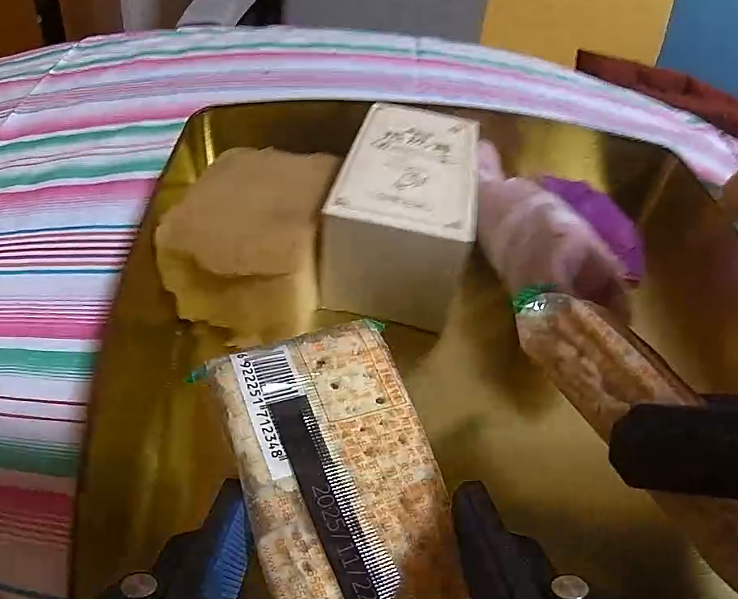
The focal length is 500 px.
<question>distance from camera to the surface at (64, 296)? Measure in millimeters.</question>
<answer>193mm.</answer>
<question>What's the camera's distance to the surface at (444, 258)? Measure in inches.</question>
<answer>6.4in.</answer>
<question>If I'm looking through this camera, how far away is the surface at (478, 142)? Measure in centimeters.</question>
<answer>22.2cm.</answer>
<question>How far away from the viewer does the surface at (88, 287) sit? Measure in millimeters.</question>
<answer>197mm.</answer>
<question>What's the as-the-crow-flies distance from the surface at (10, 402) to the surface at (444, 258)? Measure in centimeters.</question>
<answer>17.5cm.</answer>
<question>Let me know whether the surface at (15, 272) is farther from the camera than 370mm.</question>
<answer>Nope.</answer>
